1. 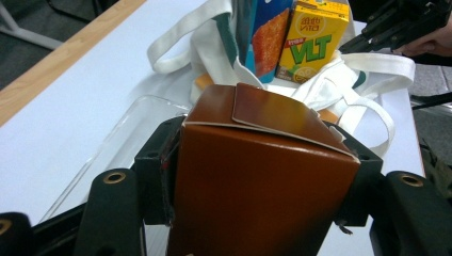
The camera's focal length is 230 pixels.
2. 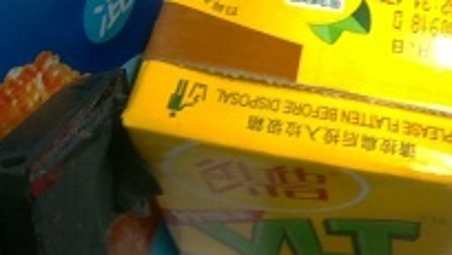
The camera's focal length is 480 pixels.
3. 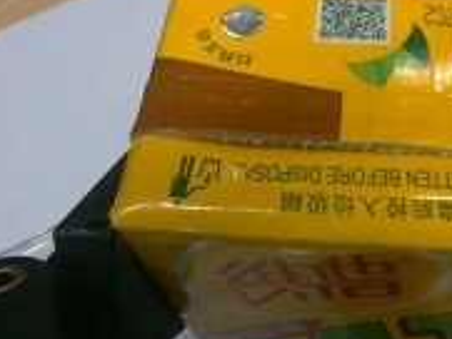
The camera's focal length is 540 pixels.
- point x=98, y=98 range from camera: 288 mm.
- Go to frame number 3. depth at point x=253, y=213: 56 mm.
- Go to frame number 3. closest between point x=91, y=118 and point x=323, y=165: Point x=323, y=165.
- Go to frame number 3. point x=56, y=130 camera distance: 282 mm.
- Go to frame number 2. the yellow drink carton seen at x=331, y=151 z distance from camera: 70 mm.
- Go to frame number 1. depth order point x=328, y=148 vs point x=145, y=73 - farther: Point x=145, y=73.
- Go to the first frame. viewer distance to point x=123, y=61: 365 mm.
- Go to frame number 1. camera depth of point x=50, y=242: 64 mm.
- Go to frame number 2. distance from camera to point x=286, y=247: 107 mm.
